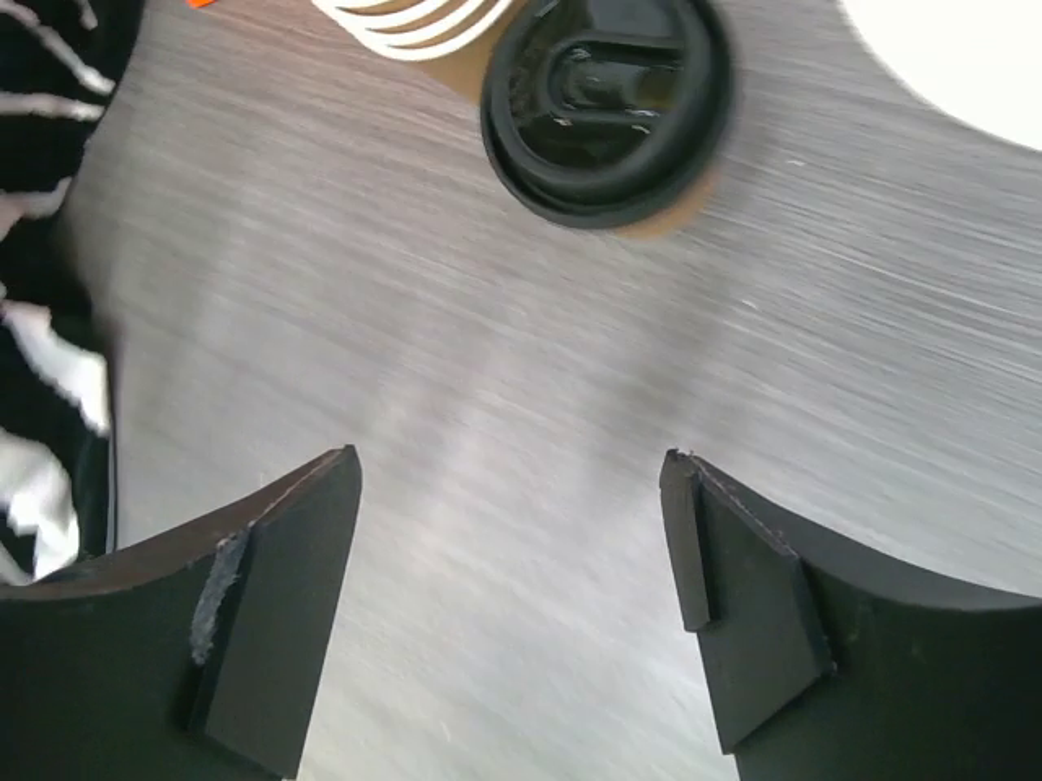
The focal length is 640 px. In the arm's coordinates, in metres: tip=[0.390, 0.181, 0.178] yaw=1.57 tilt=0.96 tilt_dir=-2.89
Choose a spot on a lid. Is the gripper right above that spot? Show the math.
Lid: pixel (606, 90)
Where the gripper would land: (633, 440)
Offset right in the picture ≈ 0.010 m, after correcting for the viewing angle (in raw pixels, the point is left of the landing spot)
Offset up in the picture ≈ 0.116 m
Picture right, in the arm's axes = (cos(yaw), sin(yaw)) = (cos(1.57), sin(1.57)) = (0.001, 1.000)
Picture up, in the arm's axes = (-sin(yaw), cos(yaw)) = (-1.000, 0.001)
Move = offset right × picture right + offset up × picture up = 0.010 × (0.001, 1.000) + 0.116 × (-1.000, 0.001) = (-0.116, 0.010) m
Target = tip + move = (0.390, 0.181) + (-0.116, 0.010) = (0.274, 0.191) m
Distance to move = √((-0.116)² + 0.010²) = 0.116 m
Lined up (within 0.02 m)? 0.116 ≥ 0.02, so no
